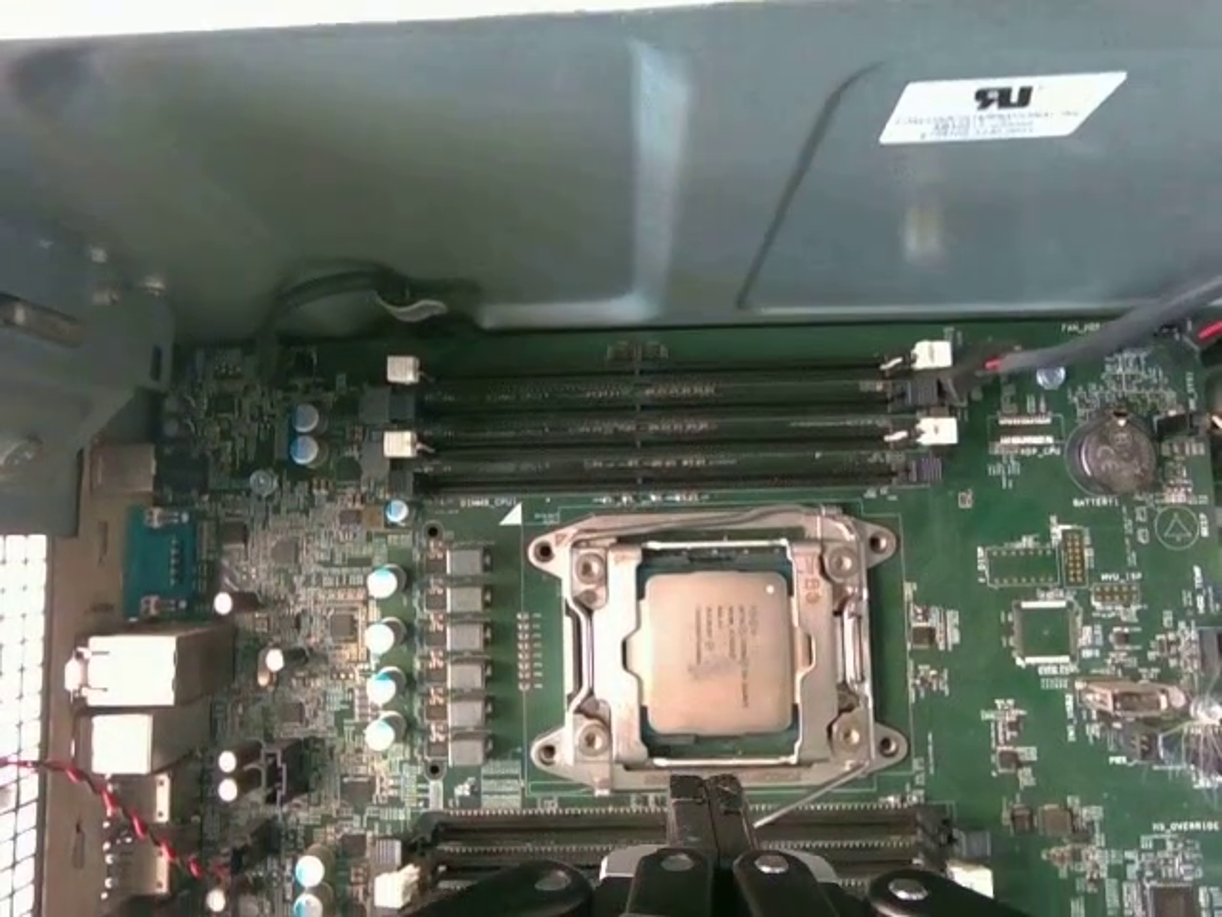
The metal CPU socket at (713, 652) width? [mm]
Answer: Around 44 mm
